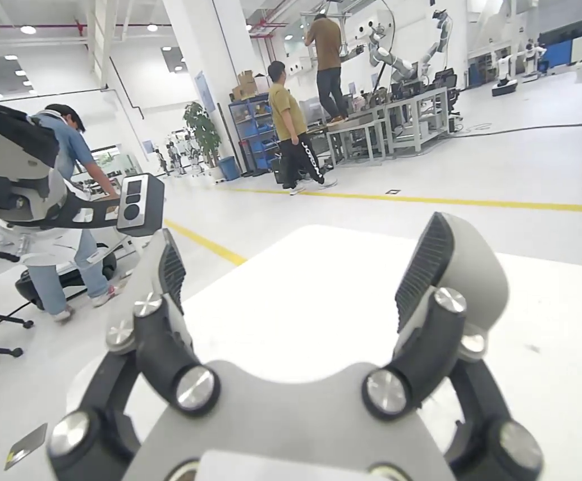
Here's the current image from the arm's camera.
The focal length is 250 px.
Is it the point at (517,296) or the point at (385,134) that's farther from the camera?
Of the point at (517,296) and the point at (385,134), the one sitting further away is the point at (385,134).

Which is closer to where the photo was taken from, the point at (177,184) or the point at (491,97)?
Comparing how far the point at (177,184) and the point at (491,97) are from the camera, the nearer is the point at (491,97).

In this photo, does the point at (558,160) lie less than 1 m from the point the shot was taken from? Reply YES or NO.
NO

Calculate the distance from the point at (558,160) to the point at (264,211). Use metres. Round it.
Going straight from the point at (558,160) to the point at (264,211) covers 2.9 m.

